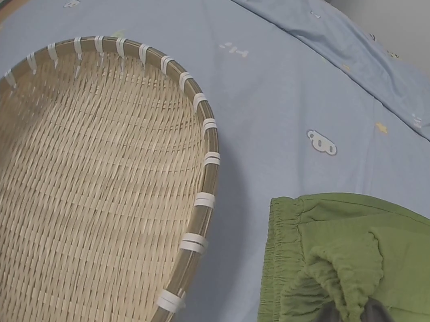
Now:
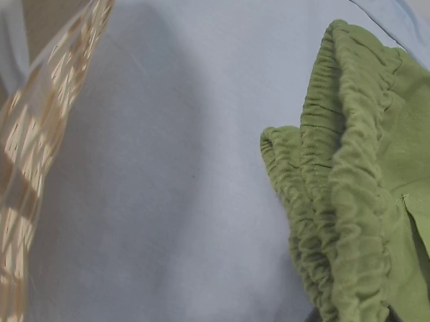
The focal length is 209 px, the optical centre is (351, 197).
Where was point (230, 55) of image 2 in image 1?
[252, 152]
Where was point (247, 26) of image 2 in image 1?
[259, 125]
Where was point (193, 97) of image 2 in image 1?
[238, 182]
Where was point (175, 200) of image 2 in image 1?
[236, 233]
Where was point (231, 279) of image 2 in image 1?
[260, 266]
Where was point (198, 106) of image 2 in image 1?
[241, 187]
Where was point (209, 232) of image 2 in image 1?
[251, 246]
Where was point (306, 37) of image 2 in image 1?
[296, 125]
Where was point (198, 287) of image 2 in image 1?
[246, 269]
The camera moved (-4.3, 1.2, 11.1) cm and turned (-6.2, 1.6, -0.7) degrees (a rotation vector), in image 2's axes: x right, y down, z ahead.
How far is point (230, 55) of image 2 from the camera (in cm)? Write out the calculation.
In image 1: (252, 152)
Lens distortion: too large to triangulate
Estimated depth ≈ 10.4 cm
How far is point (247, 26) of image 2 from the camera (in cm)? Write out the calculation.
In image 1: (259, 125)
Lens distortion: too large to triangulate
Estimated depth ≈ 12.1 cm
